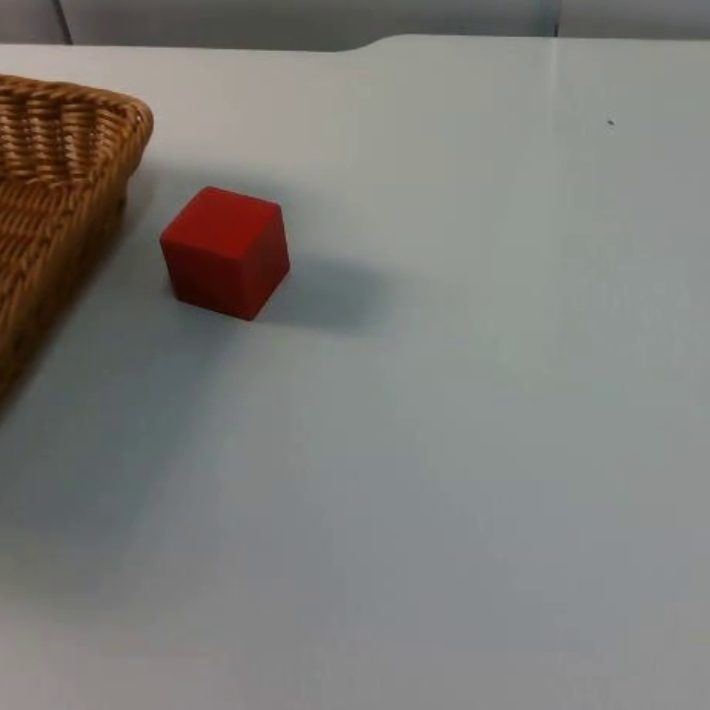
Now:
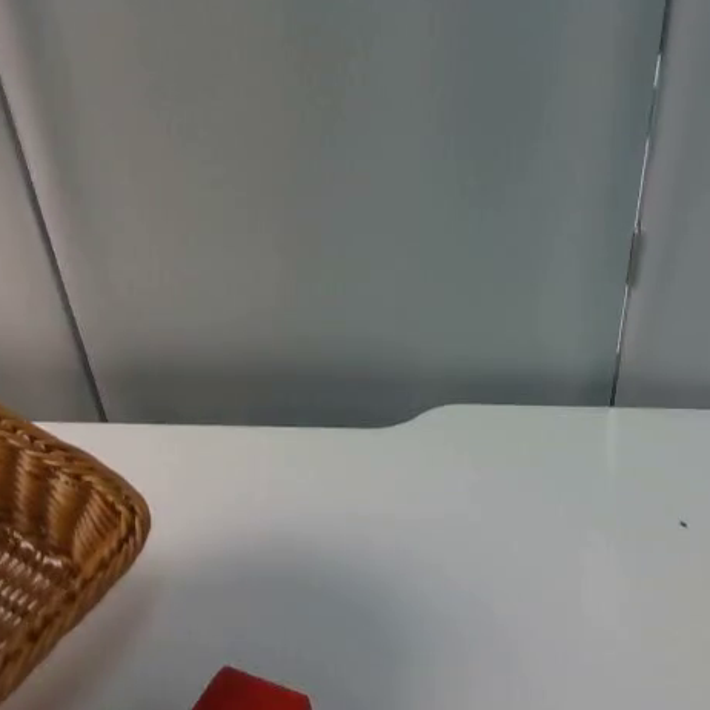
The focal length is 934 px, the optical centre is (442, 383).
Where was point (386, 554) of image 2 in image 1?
[344, 144]
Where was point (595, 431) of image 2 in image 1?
[537, 56]
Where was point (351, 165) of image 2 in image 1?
out of view
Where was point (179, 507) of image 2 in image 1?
[150, 111]
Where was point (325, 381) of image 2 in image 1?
[281, 20]
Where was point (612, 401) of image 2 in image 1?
[555, 40]
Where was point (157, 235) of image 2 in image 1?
out of view
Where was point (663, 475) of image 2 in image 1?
[597, 88]
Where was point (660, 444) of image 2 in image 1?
[596, 65]
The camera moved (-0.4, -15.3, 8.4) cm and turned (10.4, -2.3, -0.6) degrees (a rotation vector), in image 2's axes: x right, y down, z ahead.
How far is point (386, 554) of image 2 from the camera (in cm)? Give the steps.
Match in image 1: (344, 144)
Lens distortion: small
Without the rotation = (344, 144) rotated by (-10.4, 2.3, 0.6) degrees = (386, 318)
Shift in y = 318 - 554 = -236 px
Pixels from centre = 318 - 383 = -65 px
Depth = (focal length × move down - pixels from centre × move ahead) / shift = (934 × (-15.3) - (-65) × 8.4) / (-236) = (-14290.2 - (-546)) / (-236) = -13744.2 / (-236) = 58.2 cm
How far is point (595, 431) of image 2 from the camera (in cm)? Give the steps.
Match in image 1: (537, 56)
Lens distortion: small
Without the rotation = (537, 56) rotated by (-10.4, 2.3, 0.6) degrees = (572, 237)
Shift in y = 237 - 431 = -194 px
Pixels from centre = 237 - 383 = -146 px
Depth = (focal length × move down - pixels from centre × move ahead) / shift = (934 × (-15.3) - (-146) × 8.4) / (-194) = (-14290.2 - (-1226.4)) / (-194) = -13063.8 / (-194) = 67.3 cm
